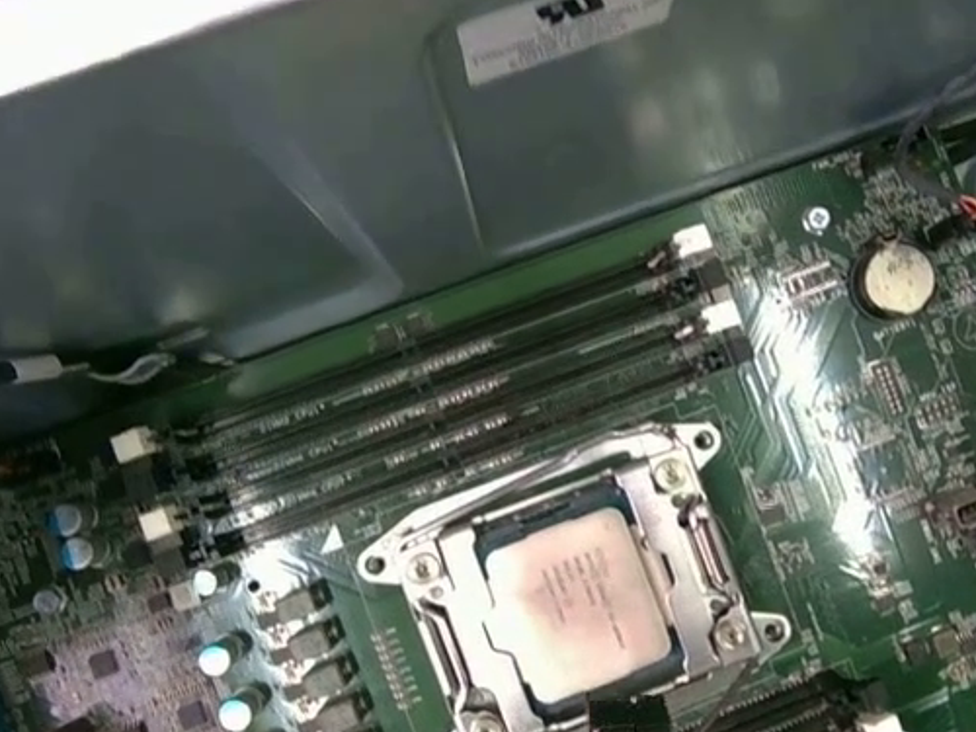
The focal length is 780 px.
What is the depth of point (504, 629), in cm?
20.1
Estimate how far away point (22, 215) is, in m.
0.10
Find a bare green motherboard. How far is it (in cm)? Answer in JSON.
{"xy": [873, 428], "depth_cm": 21.6}
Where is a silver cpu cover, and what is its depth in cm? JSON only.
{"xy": [570, 576], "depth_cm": 20.1}
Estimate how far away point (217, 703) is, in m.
0.20
